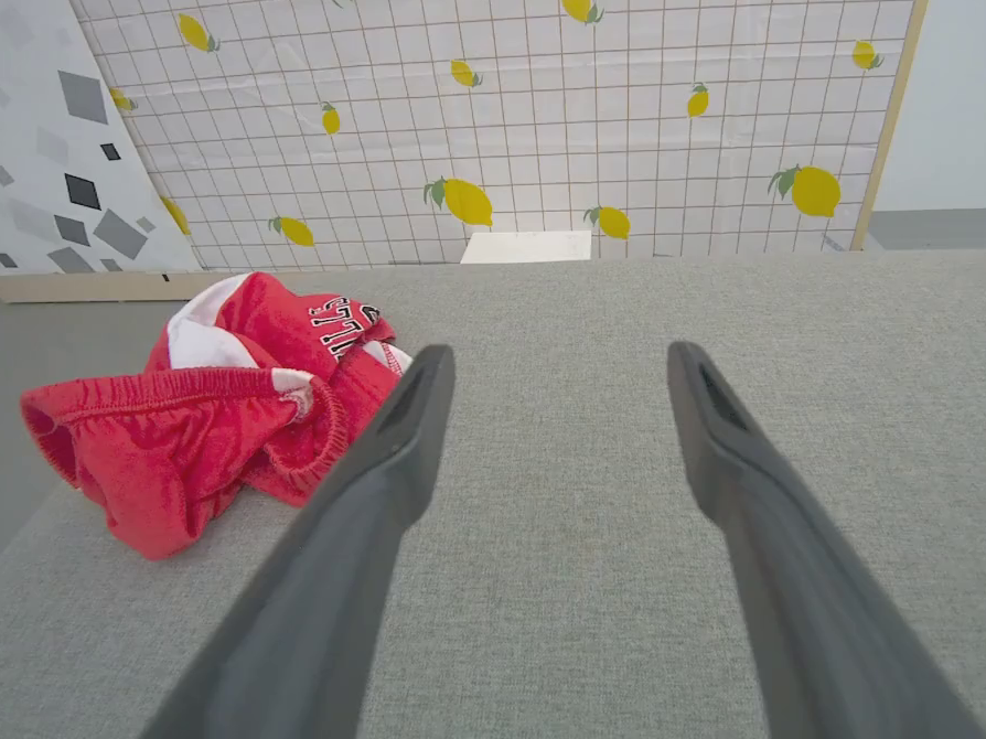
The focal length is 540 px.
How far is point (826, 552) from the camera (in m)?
0.06
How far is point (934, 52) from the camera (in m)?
0.92
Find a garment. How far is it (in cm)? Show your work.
Position in the image: (275, 365)
Edges: (174, 316), (279, 499)
Size in pixels = sqrt((279 - 174)^2 + (499 - 316)^2) = 211 px
Physical size: about 11.0 cm
Depth = focal length * physical size / size in pixels = 540 * 11.0 / 211 = 28.2 cm
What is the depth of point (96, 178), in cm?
99.8
